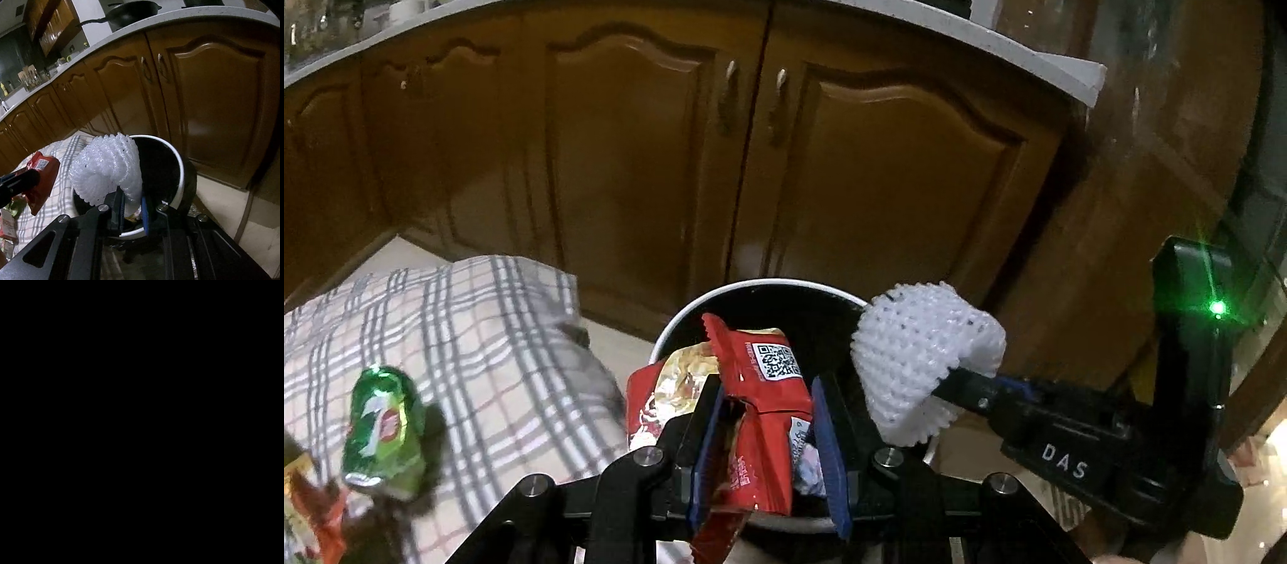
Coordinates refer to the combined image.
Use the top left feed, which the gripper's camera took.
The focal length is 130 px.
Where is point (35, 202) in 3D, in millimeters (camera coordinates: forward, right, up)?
(112, -128, -76)

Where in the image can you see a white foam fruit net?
[106, 168]

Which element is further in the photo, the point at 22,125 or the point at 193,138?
the point at 22,125

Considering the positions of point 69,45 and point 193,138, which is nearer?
point 193,138

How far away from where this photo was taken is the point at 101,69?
619 millimetres

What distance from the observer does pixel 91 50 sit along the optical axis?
1.726 feet

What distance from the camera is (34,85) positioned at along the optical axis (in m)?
1.292

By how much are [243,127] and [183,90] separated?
10.18 inches

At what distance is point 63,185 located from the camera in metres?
0.243

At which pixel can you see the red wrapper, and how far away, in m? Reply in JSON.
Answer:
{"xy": [43, 174], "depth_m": 0.120}

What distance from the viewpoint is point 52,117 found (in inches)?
52.08

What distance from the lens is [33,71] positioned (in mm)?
1198

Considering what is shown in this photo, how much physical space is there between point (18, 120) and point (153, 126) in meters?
1.445

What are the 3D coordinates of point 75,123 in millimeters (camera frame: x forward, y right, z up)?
(1473, -776, 215)

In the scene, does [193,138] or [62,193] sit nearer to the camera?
[62,193]

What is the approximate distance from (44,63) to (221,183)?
103.13 inches

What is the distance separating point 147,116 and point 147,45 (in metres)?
0.351

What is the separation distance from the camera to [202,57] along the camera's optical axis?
1.036 ft

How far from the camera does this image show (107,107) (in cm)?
83.2
